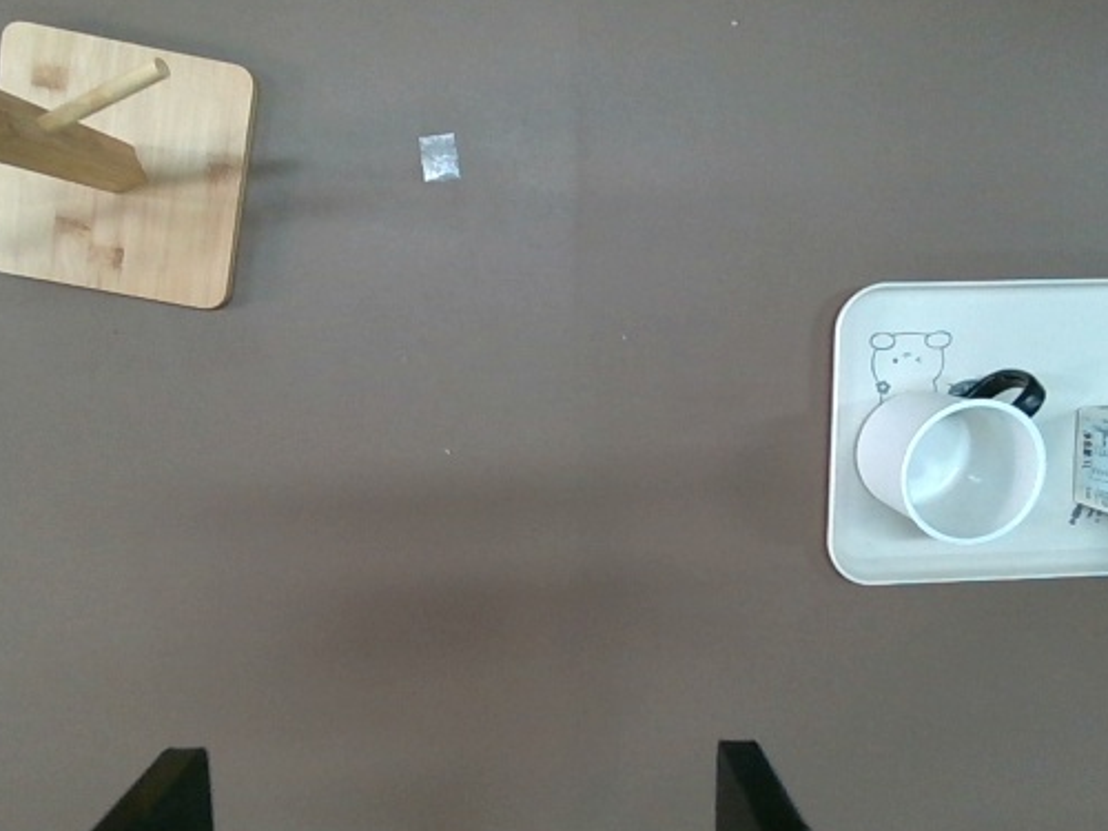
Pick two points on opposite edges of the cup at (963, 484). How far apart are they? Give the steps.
Actual size ≈ 10.0 cm
Edges: (943, 395), (977, 542)
Apparent size = sqrt((977 - 943)^2 + (542 - 395)^2) = 151 px
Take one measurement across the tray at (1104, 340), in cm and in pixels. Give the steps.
Actual size ≈ 22.0 cm
Edges: (1022, 283), (1030, 577)
Apparent size = sqrt((1030 - 1022)^2 + (577 - 283)^2) = 294 px
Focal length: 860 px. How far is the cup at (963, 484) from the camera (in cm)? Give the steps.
Distance from the camera = focal length * actual size / apparent size = 860 * 10.0 / 151 = 57.0 cm
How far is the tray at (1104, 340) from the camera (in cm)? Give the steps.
Distance from the camera = focal length * actual size / apparent size = 860 * 22.0 / 294 = 64.4 cm
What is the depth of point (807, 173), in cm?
58.7
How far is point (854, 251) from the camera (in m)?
0.597
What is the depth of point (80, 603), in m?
0.616
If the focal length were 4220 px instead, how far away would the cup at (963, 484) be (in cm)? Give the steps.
Distance from the camera = focal length * actual size / apparent size = 4220 * 10.0 / 151 = 279.5 cm
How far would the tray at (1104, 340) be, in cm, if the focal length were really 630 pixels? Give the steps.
Distance from the camera = focal length * actual size / apparent size = 630 * 22.0 / 294 = 47.1 cm
